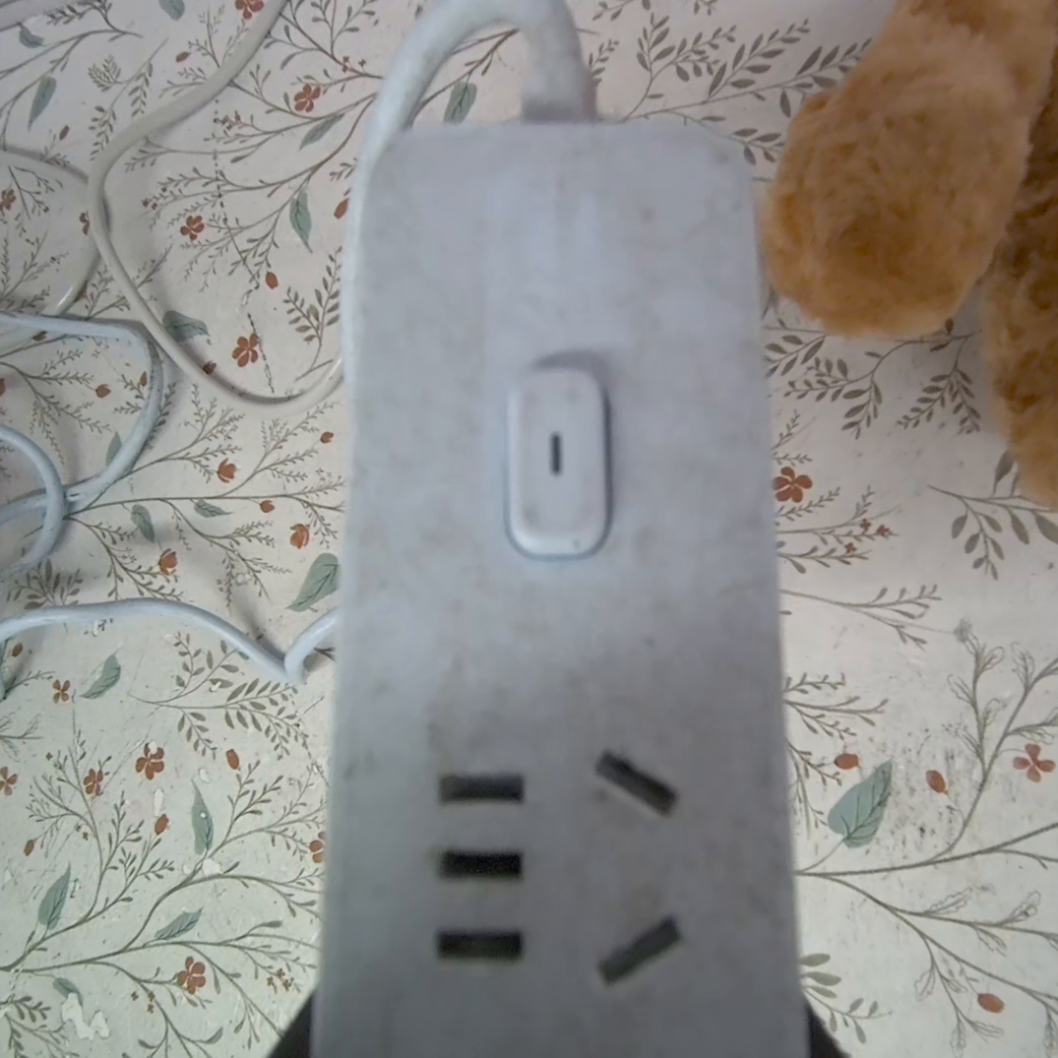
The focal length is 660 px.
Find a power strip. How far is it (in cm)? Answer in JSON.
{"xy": [559, 1011], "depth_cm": 5.7}
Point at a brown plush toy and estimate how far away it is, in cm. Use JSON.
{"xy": [986, 141], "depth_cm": 15.1}
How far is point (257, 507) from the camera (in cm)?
33.3
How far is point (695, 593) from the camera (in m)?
0.065
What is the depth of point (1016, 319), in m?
0.191
